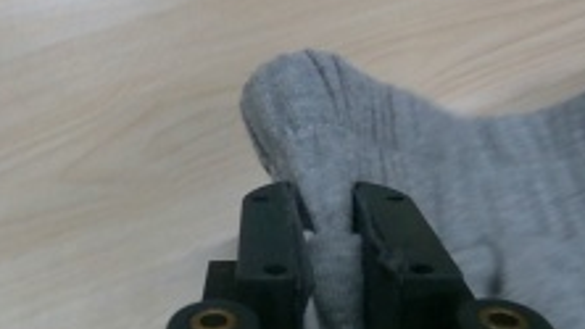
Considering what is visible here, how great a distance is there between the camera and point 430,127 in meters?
0.19

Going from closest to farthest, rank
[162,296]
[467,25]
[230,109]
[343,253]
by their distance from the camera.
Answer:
[343,253], [162,296], [230,109], [467,25]

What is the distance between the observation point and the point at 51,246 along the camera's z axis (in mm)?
165

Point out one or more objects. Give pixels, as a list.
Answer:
- waistband [312, 125]

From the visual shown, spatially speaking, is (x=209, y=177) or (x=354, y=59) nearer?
(x=209, y=177)

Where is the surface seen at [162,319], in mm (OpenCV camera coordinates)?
(-37, 45, 161)

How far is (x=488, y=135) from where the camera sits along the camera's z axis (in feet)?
0.63

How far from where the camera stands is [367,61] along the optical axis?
0.20 m

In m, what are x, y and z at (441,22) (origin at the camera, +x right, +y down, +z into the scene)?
(0.055, -0.053, 0.217)

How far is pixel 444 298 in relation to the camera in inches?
2.94

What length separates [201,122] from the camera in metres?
0.19

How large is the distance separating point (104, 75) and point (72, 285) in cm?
7.1

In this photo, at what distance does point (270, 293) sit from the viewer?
0.08 meters

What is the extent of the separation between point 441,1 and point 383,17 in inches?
0.98

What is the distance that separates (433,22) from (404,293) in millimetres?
162

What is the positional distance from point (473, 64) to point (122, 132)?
12.6 cm

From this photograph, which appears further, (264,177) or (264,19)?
(264,19)

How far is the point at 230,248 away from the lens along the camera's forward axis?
17.2 centimetres
